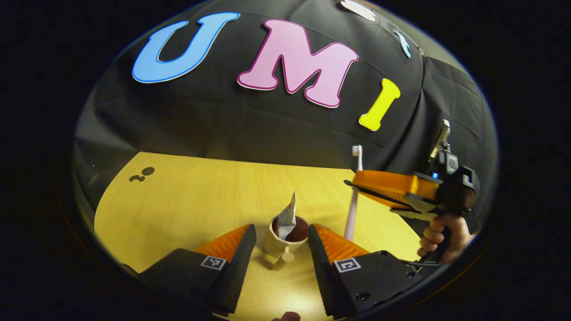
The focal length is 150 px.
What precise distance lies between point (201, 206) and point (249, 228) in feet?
0.835

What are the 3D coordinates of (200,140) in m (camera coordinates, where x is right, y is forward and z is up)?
(-0.299, 0.441, 0.100)

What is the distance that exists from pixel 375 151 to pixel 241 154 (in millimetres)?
684

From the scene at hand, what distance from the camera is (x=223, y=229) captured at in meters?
0.272

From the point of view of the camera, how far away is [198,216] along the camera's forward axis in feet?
0.913

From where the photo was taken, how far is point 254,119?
0.438 meters

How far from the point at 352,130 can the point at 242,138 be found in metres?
0.454

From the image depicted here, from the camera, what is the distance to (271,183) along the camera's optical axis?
0.482 meters

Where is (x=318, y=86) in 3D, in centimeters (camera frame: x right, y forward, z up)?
(11.1, 39.3, 28.9)

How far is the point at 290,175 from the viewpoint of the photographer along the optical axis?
1.821ft

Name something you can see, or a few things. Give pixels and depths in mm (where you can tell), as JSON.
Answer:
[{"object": "wooden table", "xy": [187, 201], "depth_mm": 304}, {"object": "cup", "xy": [287, 243], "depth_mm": 183}, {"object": "toothpaste", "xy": [288, 216]}]

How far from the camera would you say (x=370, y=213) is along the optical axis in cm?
44.1

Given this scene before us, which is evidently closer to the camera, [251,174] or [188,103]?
[188,103]

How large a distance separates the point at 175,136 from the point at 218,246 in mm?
495

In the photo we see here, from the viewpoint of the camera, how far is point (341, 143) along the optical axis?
59.0 centimetres

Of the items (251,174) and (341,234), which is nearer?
(341,234)

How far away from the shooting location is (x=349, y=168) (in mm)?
726
